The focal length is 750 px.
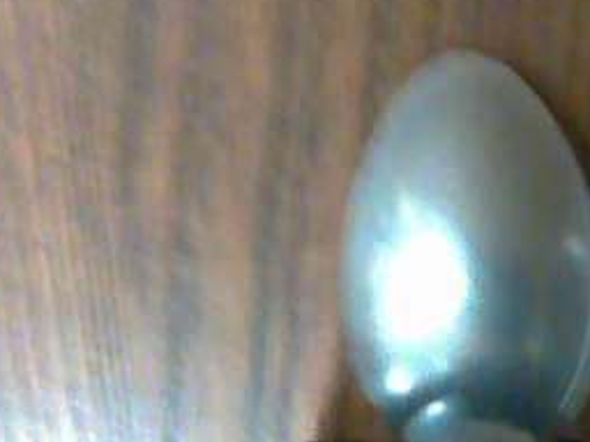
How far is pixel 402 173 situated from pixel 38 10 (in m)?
0.044

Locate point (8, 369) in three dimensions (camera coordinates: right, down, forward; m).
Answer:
(-0.034, 0.018, 0.101)

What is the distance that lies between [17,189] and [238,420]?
0.038 m

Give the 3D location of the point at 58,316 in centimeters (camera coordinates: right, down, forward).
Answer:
(-2.8, 1.2, 9.8)

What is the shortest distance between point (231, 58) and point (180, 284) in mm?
28

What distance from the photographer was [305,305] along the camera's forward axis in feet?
0.304

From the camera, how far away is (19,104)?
9.3 centimetres

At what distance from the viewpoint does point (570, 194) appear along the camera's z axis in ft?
0.263

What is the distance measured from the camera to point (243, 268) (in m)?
0.093

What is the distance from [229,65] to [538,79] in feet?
0.115

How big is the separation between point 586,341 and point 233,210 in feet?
0.144

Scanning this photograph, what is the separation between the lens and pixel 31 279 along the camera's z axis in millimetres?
98

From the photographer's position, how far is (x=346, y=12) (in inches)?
3.32

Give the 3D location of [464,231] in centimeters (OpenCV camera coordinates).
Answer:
(1.8, 0.1, 7.9)

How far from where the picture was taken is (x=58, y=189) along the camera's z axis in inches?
3.72

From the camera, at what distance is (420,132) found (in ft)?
0.268

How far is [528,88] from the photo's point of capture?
0.082 meters

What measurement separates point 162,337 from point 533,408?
0.046 m
